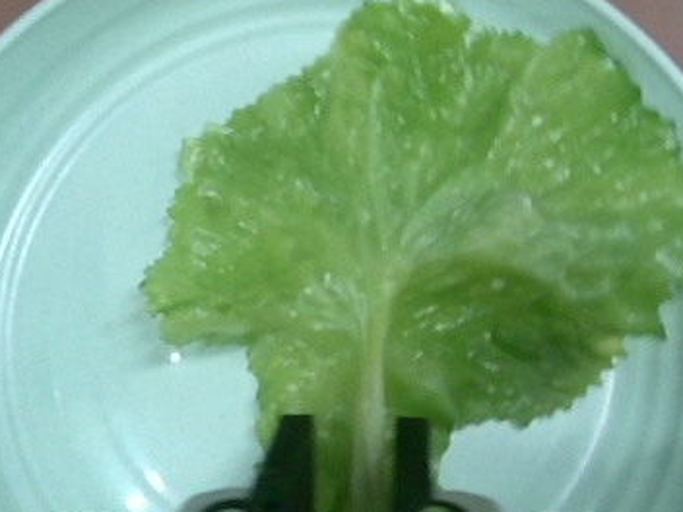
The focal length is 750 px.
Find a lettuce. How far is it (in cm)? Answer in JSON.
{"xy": [431, 220], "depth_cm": 17.3}
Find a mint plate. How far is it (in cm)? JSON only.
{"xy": [4, 313], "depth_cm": 16.6}
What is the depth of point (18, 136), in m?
0.178
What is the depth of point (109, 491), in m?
0.156
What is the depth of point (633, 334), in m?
0.177
